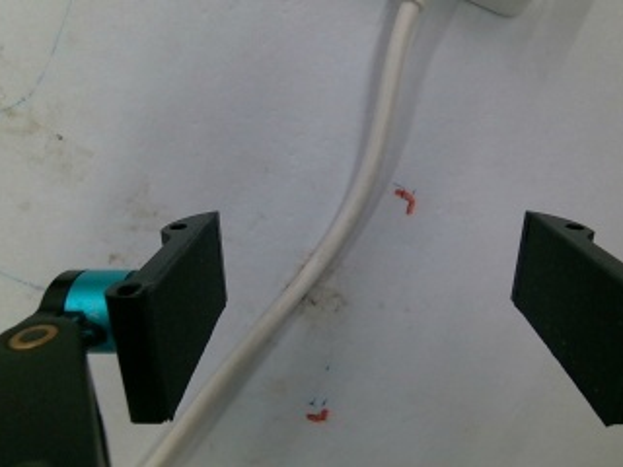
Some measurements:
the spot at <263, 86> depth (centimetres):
17
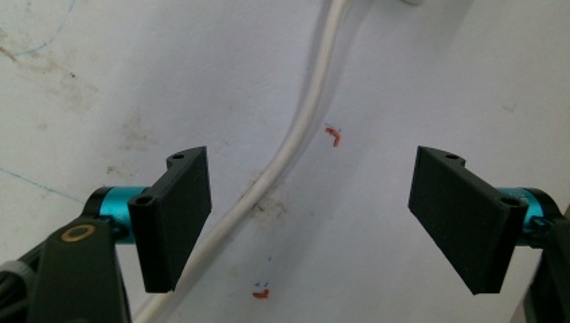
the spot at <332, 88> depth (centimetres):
16
